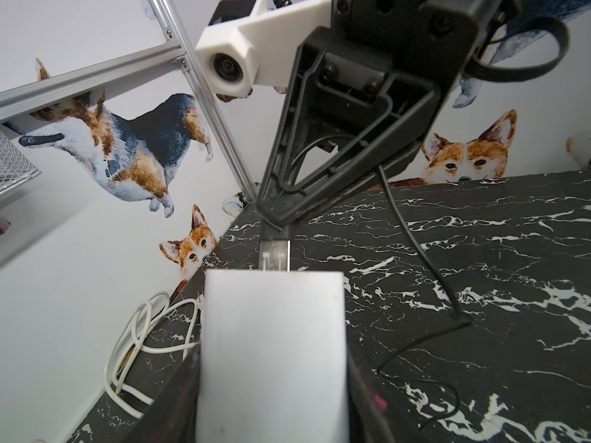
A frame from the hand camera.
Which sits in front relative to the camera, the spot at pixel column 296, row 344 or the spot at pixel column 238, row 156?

In the depth comparison of the spot at pixel column 296, row 344 and the spot at pixel column 238, row 156, the closer one is the spot at pixel column 296, row 344.

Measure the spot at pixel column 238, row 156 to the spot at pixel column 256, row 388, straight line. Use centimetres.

The direct distance between the spot at pixel column 238, row 156 and the spot at pixel column 256, row 388 works out to 71.6 cm.

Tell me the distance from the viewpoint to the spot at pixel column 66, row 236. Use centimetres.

The camera is separated from the spot at pixel column 66, row 236 by 39.5 cm.

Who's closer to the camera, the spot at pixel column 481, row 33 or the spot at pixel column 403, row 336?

Checking the spot at pixel column 481, row 33 against the spot at pixel column 403, row 336, the one with less depth is the spot at pixel column 481, row 33.

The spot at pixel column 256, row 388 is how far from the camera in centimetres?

From the lens, the spot at pixel column 256, row 388 is about 6.9 cm away.

